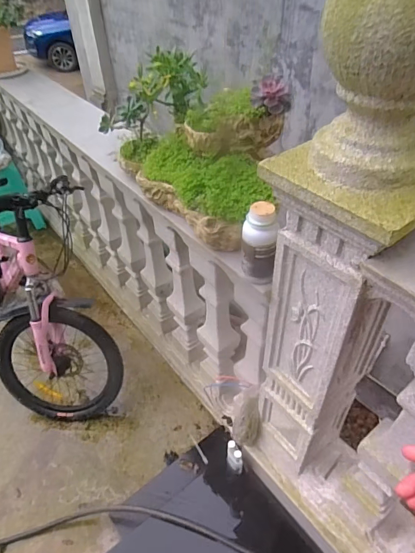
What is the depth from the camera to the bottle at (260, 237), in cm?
80.0
